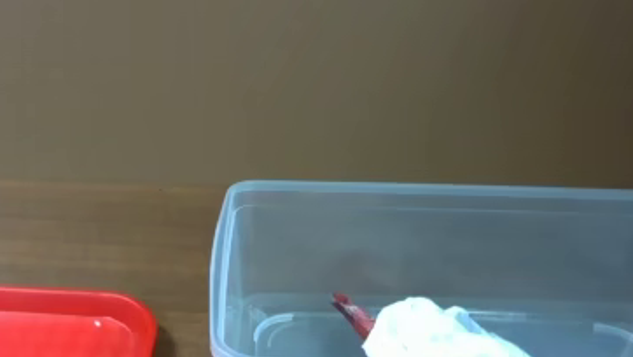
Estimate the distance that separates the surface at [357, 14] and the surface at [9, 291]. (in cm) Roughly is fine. 40
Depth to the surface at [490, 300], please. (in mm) 439
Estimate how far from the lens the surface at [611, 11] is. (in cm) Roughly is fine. 58
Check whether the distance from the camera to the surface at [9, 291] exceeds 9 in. Yes.
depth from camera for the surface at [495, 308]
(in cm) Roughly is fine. 44
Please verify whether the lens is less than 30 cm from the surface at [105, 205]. No.
